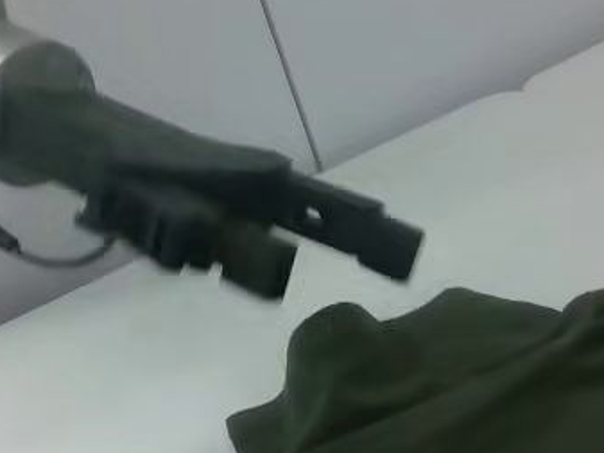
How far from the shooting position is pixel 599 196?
642 mm

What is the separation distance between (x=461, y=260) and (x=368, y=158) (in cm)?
21.3

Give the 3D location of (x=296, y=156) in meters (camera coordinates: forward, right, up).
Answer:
(0.843, -0.004, 0.054)

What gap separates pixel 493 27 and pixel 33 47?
514 mm

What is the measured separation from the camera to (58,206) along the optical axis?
79.3cm

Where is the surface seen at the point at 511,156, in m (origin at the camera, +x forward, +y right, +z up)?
(0.736, 0.138, 0.046)

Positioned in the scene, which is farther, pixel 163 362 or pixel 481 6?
pixel 481 6

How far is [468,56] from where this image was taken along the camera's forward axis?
2.848 ft

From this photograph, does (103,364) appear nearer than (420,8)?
Yes

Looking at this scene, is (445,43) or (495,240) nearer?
(495,240)

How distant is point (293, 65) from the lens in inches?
32.31

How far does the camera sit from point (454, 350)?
530 mm

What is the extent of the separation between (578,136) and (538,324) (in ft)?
0.767

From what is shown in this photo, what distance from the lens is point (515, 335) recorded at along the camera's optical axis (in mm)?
526

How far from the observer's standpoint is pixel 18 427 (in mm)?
620

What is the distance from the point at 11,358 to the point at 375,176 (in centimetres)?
28.6

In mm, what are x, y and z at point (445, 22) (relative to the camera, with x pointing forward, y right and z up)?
(851, 109, 156)

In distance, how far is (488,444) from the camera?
0.460 meters

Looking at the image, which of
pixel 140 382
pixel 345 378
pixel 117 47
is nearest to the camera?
pixel 345 378

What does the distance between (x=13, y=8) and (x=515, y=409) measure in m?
0.454

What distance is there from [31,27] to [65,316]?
201 millimetres

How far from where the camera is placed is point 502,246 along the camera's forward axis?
626 millimetres

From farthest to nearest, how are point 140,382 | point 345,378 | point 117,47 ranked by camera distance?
point 117,47, point 140,382, point 345,378
